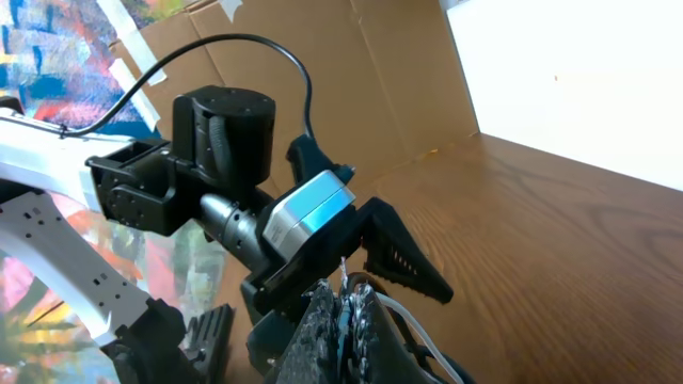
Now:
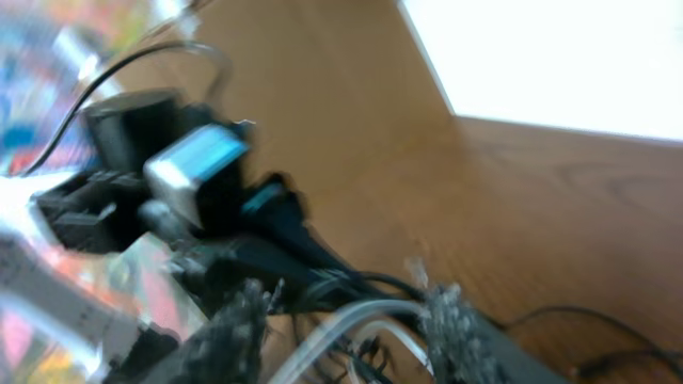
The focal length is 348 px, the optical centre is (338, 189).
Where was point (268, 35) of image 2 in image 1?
[308, 25]
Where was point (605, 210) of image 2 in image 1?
[634, 259]
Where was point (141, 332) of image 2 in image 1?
[148, 306]
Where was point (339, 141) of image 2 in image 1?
[362, 141]
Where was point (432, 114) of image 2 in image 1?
[459, 129]
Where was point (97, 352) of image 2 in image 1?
[106, 320]
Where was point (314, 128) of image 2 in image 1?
[339, 124]
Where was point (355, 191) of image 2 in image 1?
[371, 194]
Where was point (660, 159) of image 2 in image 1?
out of view
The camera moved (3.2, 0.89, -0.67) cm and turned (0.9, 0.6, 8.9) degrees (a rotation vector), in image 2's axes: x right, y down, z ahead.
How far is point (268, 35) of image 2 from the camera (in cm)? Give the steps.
In image 1: (308, 25)
Lens distortion: small
Without the rotation = (308, 25) rotated by (-0.9, -0.6, -8.9) degrees = (280, 38)
Disparity in x = 280 - 268 = 12 px
Pixels from centre = 280 - 338 = -58 px
Depth = (focal length * move right - pixels from centre * move ahead) / disparity = (348 * 3.2 - (-58) * (-0.67)) / 12 = (1113.6 - 38.86) / 12 = 1074.74 / 12 = 89.6 cm
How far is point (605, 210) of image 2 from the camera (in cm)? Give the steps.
In image 1: (634, 259)
Lens distortion: small
Without the rotation = (634, 259) rotated by (-0.9, -0.6, -8.9) degrees = (636, 218)
Disparity in x = 636 - 605 = 31 px
Pixels from centre = 636 - 338 = 298 px
Depth = (focal length * move right - pixels from centre * move ahead) / disparity = (348 * 3.2 - 298 * (-0.67)) / 31 = (1113.6 - (-199.66)) / 31 = 1313.26 / 31 = 42.4 cm
